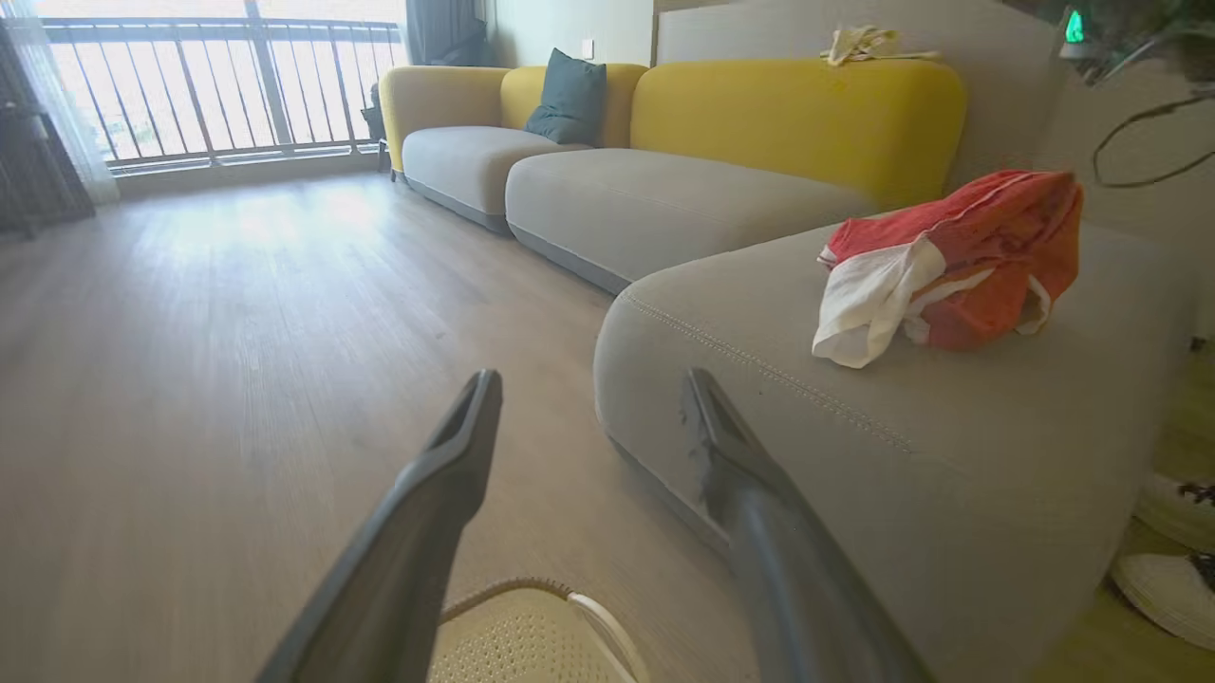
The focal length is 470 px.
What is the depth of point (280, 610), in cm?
57.1
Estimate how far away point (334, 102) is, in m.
2.961
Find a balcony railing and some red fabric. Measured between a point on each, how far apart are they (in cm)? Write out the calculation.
Balcony railing: at (213, 91), depth ≈ 256.3 cm
Red fabric: at (1001, 226), depth ≈ 40.2 cm
Gap across the image ≈ 288.0 cm
Depth gap = 256.3 − 40.2 = 216.1 cm
Distance = √(gap across the image² + depth gap²) = √(288.0² + 216.1²) = 360.1 cm
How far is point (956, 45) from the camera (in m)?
1.161
